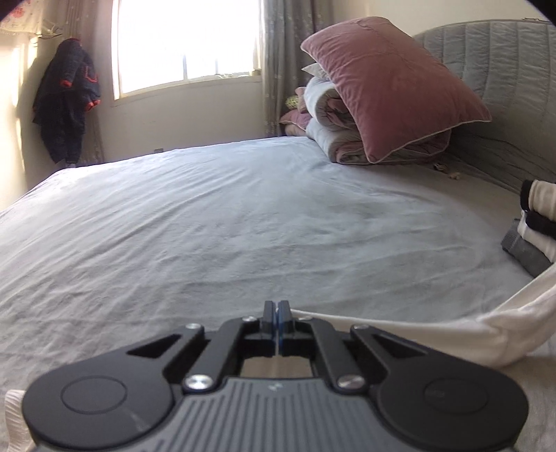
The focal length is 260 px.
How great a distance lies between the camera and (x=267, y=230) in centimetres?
41.9

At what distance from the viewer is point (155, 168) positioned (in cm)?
89.3

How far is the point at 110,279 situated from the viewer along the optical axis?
1.023 ft

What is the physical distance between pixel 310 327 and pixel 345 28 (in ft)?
3.361

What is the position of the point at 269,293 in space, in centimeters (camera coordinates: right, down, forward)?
(-0.6, 5.4, 28.8)

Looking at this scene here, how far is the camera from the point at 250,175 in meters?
0.708

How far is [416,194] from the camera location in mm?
527

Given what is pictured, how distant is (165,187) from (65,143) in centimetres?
181.0

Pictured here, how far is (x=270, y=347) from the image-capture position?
9.8cm

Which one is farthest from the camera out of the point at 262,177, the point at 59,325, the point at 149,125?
the point at 149,125

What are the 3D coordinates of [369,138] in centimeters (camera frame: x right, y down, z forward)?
(26.2, -29.5, 64.4)

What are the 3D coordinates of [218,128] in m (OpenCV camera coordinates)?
(-0.521, -1.058, 2.158)

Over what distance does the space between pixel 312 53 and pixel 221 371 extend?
106.1 centimetres

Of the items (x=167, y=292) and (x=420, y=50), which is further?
(x=420, y=50)

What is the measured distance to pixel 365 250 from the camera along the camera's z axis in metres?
0.353

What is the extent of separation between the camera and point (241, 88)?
2030mm

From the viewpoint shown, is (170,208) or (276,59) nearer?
(170,208)

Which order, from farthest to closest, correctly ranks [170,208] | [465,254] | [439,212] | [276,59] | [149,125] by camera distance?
[149,125], [276,59], [170,208], [439,212], [465,254]

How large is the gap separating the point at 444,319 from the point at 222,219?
1.262 feet

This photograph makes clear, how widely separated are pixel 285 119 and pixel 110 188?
1567mm

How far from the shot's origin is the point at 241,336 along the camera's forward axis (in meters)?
0.092

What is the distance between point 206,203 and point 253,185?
0.142 meters
